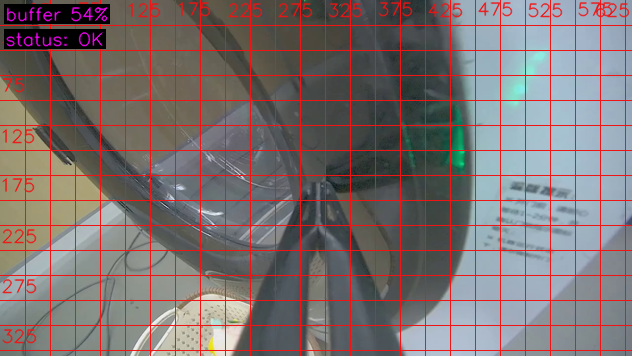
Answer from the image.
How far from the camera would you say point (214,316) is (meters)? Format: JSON {"answer_m": 0.507}
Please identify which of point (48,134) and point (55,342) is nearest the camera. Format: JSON {"answer": "point (48,134)"}
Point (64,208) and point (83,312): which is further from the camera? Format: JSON {"answer": "point (64,208)"}
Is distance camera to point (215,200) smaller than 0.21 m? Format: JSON {"answer": false}
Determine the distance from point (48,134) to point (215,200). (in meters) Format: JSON {"answer_m": 0.218}
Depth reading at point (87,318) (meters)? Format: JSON {"answer_m": 0.642}
